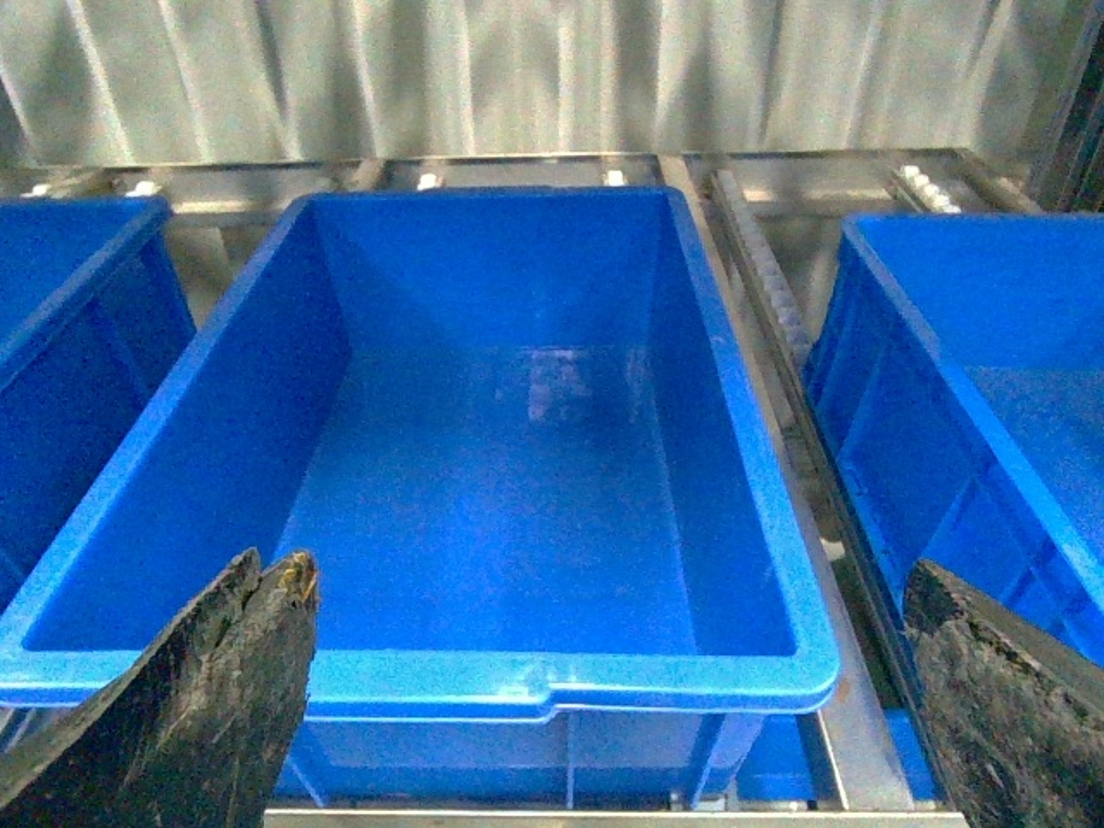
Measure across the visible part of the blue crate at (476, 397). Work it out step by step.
Real size ≈ 35.7 cm
Opposite edges: (82, 508), (785, 491)
Apparent size = √((785 − 82)² + (508 − 491)²) = 703 px
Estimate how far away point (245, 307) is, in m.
0.51
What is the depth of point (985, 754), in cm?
8.0
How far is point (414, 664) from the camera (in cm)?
27.3
